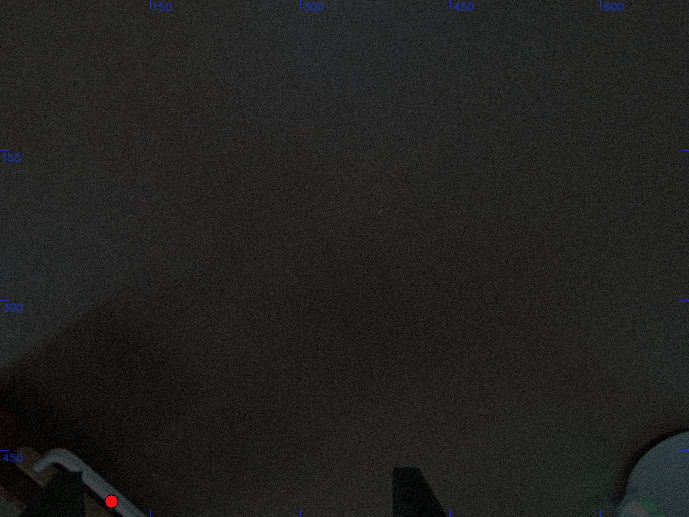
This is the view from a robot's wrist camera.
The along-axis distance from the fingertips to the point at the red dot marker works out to 32.5 cm.
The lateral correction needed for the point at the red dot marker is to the left.
